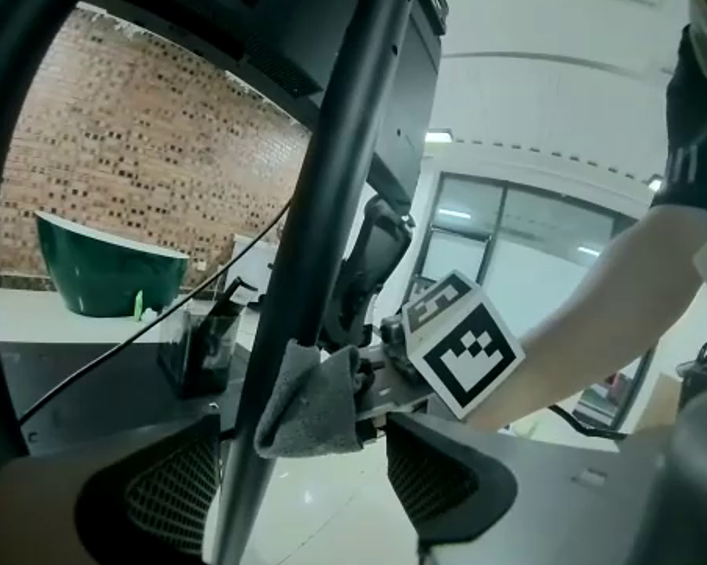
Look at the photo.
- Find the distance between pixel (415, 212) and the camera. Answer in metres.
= 3.60
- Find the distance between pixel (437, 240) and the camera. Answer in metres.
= 3.58
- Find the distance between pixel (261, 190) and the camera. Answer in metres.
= 2.64
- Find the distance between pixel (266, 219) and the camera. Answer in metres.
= 2.81
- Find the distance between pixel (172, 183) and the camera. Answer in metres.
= 1.75
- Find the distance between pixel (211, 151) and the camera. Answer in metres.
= 1.99
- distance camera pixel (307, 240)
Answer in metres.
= 0.16
